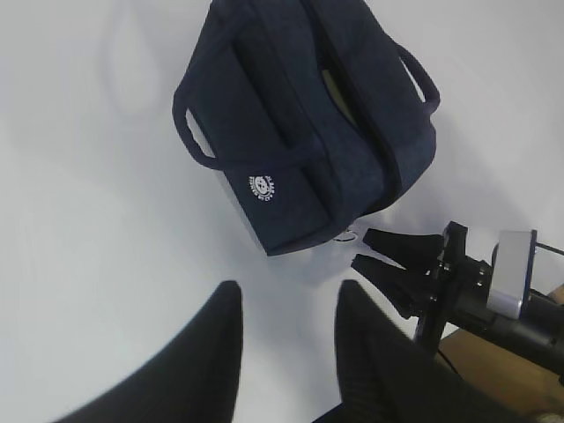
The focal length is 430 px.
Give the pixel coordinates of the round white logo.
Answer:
[260,187]

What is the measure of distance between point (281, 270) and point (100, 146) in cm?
24.7

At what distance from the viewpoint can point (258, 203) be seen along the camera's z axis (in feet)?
1.449

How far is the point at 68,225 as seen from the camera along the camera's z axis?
1.480 feet

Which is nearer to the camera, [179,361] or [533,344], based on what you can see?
[179,361]

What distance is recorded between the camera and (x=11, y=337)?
41.3 cm

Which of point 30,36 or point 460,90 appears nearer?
point 30,36

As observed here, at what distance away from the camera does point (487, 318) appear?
348 millimetres

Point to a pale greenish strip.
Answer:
[336,89]

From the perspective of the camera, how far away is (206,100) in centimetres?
43.0

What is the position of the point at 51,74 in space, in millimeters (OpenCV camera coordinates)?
(-254, -135, 482)

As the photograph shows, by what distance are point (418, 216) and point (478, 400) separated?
21.25 inches

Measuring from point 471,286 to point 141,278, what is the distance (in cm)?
32.0

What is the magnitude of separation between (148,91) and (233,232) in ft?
0.633

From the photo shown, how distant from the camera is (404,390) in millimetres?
69

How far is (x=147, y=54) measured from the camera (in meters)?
0.522

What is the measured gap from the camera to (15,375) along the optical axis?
1.333 ft

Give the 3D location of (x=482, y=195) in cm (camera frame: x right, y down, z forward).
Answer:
(28.8, -0.3, 62.6)

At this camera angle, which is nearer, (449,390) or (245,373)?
(449,390)
